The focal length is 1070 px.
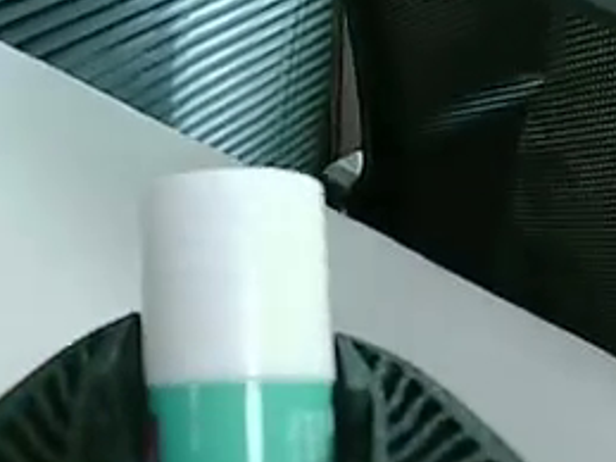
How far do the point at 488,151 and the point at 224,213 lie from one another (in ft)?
1.380

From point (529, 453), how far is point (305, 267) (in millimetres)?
342

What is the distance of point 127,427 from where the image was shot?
0.406ft

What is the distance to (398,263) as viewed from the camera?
0.530 m

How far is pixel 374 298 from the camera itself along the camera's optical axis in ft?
1.668

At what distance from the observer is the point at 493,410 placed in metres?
0.463

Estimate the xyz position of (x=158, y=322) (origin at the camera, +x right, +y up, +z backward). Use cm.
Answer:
(-1.8, -1.1, -12.7)

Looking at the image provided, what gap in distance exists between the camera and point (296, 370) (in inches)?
4.98

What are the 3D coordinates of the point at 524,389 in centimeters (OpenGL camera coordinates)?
(9.5, -6.9, -47.5)

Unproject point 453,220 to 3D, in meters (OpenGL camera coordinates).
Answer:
(0.079, 0.006, -0.582)

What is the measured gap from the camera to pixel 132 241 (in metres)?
0.521

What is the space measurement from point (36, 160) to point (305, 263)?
45.7 cm

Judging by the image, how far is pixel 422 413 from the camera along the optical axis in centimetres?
12.0

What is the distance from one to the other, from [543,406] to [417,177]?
0.164 metres

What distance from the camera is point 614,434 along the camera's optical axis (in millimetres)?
462

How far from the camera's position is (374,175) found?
619mm
